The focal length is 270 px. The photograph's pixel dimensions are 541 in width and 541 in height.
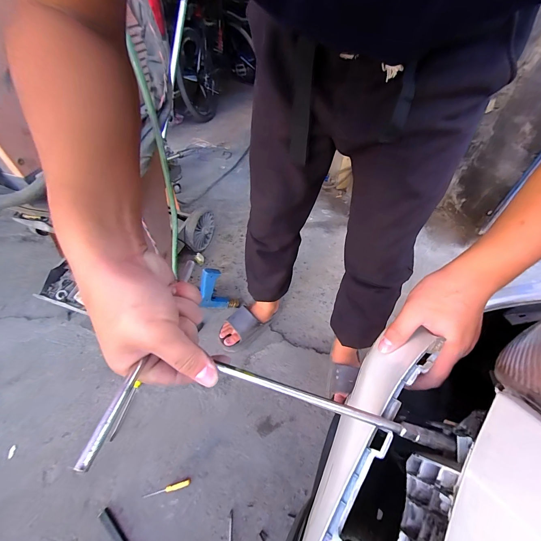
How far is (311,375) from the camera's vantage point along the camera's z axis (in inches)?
34.92

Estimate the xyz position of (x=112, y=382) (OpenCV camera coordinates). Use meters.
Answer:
(-0.524, 0.371, 0.891)

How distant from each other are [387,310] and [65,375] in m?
1.04

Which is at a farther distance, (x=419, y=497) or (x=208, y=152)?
(x=208, y=152)

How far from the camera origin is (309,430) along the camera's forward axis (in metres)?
0.78

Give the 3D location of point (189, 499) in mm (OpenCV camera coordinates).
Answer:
(-205, 583, 683)

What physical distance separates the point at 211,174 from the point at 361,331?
1.35 metres

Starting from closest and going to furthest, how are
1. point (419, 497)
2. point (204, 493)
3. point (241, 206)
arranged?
point (419, 497) < point (204, 493) < point (241, 206)

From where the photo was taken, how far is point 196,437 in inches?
30.44

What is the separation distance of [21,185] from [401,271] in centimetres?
79.7

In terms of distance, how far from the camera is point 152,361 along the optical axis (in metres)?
0.22

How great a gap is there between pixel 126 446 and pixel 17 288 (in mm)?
973

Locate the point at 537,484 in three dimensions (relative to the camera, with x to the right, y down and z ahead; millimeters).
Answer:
(146, 117, 147)

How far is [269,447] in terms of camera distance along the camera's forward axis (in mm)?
762

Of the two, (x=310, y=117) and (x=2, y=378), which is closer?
(x=310, y=117)

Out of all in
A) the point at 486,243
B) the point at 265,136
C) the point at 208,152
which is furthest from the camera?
the point at 208,152

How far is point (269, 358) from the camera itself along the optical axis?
0.93m

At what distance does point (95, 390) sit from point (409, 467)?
959mm

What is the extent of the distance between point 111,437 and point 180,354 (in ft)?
2.67

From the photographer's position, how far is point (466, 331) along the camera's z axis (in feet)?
0.91

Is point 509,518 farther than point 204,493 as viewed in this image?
No

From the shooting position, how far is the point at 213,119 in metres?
2.18

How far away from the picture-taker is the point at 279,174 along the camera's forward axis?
0.58 metres
